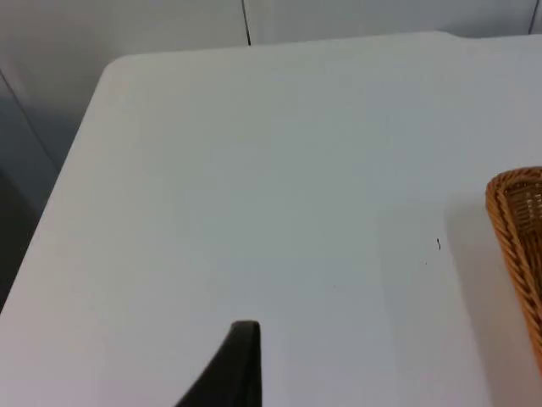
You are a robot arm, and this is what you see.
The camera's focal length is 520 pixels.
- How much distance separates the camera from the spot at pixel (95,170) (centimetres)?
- 62 centimetres
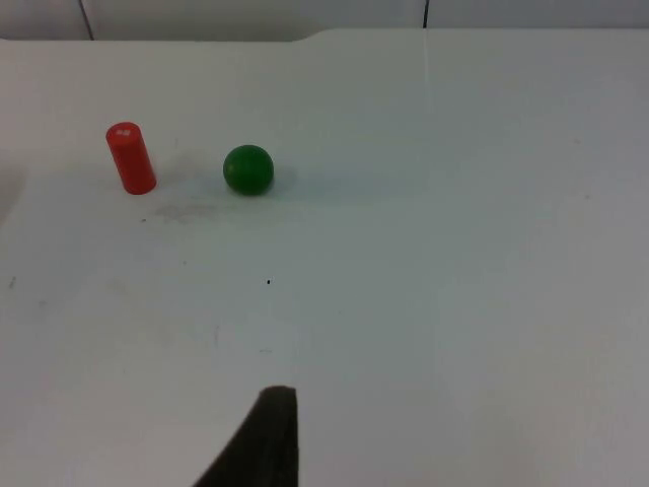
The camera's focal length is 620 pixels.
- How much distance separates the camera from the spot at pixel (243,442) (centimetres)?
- 9 centimetres
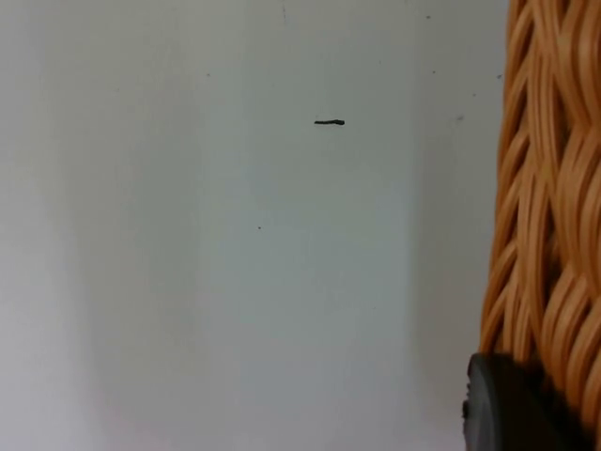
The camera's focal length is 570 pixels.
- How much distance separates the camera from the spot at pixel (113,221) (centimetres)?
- 23 centimetres
